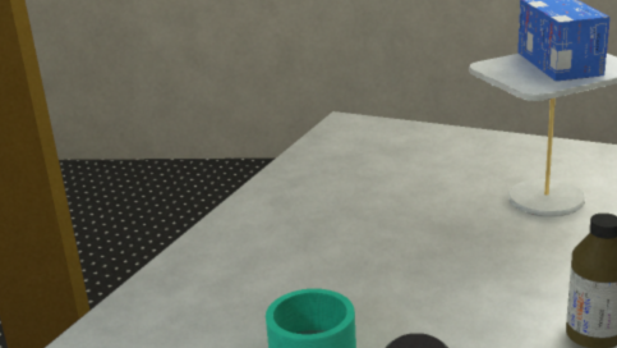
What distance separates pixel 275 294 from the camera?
3.314ft

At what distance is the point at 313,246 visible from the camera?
1.108 m

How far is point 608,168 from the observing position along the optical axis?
4.136ft

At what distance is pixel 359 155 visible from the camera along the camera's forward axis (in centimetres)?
135.9

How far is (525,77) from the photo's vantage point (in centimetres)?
107.6

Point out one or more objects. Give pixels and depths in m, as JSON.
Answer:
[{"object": "box", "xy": [563, 37], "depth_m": 1.033}, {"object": "bottle", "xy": [599, 285], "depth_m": 0.845}]

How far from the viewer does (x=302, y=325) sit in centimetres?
93.7

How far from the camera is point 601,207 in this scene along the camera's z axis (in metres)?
1.152
